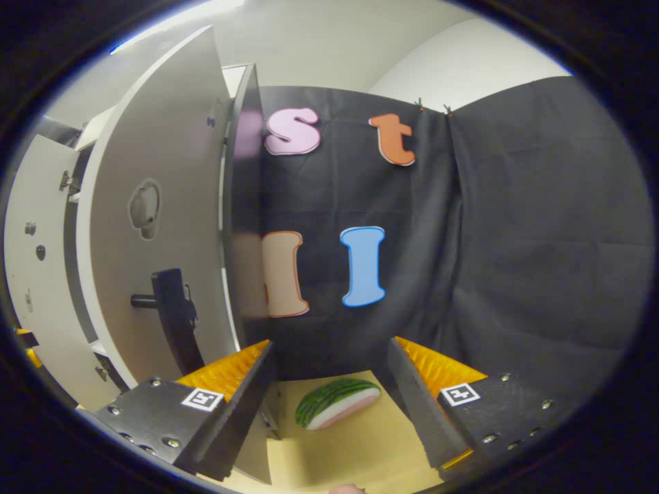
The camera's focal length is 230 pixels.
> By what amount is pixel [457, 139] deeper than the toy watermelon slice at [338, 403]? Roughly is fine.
31 centimeters
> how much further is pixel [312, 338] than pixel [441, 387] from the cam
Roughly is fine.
68 centimeters
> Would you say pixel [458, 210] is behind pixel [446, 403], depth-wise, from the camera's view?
yes
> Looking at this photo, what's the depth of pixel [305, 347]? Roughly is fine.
75 centimeters
